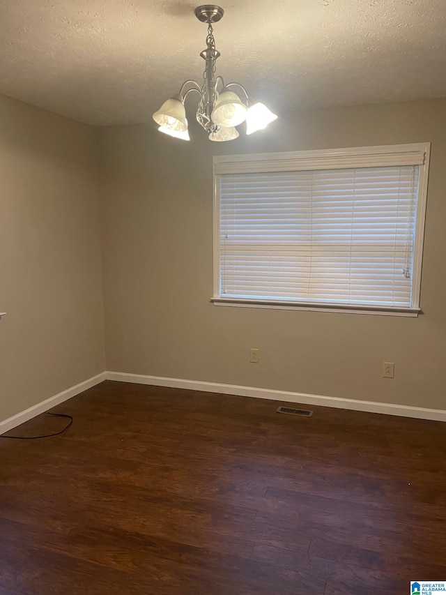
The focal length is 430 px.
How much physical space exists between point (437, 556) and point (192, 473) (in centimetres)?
133

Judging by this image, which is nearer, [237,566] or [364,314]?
[237,566]

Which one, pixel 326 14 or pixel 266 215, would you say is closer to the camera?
pixel 326 14

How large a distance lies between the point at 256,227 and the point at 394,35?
1.78 metres

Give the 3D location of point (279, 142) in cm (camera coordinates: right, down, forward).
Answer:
(45, -124, 342)

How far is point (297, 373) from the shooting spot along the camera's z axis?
143 inches

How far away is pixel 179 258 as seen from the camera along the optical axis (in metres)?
3.83

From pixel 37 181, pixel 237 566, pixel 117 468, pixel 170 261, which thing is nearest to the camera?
pixel 237 566

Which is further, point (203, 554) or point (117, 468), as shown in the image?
point (117, 468)

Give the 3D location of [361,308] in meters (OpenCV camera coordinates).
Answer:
(1.10, 0.09, 3.38)

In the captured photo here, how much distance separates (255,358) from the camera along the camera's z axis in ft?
12.3

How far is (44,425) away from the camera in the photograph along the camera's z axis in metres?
3.24

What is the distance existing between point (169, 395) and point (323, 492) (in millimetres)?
1780

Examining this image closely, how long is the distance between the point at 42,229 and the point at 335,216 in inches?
91.4

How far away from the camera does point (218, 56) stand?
212 centimetres

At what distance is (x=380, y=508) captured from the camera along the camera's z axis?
226 cm

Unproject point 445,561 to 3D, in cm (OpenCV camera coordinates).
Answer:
(98, 117, 188)

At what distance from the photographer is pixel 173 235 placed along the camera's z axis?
3.82 m

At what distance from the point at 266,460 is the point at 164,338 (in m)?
1.65

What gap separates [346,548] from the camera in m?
1.97

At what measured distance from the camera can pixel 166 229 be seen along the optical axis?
3.83m

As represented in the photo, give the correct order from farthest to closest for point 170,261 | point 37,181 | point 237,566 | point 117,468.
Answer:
point 170,261 > point 37,181 > point 117,468 > point 237,566

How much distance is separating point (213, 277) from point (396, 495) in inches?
85.3
